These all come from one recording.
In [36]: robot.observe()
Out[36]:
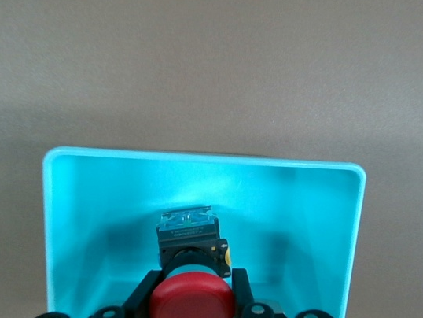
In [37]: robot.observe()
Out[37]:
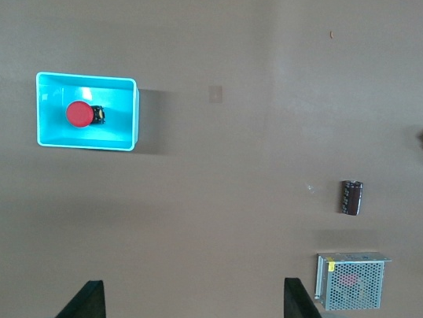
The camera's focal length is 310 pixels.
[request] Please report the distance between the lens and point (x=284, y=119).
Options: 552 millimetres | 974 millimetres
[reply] 552 millimetres
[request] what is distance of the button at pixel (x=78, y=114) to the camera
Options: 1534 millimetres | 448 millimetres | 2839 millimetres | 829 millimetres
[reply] 448 millimetres
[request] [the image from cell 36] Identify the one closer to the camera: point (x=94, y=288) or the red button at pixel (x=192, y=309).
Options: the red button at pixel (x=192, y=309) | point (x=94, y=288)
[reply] the red button at pixel (x=192, y=309)
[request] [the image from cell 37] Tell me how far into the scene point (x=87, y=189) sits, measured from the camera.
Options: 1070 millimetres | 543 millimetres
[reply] 543 millimetres
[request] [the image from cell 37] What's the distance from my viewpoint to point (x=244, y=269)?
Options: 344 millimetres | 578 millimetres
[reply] 578 millimetres
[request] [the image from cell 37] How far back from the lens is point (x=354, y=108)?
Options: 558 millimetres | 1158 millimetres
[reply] 558 millimetres
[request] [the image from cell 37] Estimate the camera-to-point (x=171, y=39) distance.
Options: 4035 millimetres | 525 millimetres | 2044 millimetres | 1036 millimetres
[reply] 525 millimetres
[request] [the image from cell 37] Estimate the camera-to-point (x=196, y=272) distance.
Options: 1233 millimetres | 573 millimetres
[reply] 573 millimetres
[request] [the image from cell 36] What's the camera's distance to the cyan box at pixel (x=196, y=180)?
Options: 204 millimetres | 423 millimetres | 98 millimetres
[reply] 204 millimetres
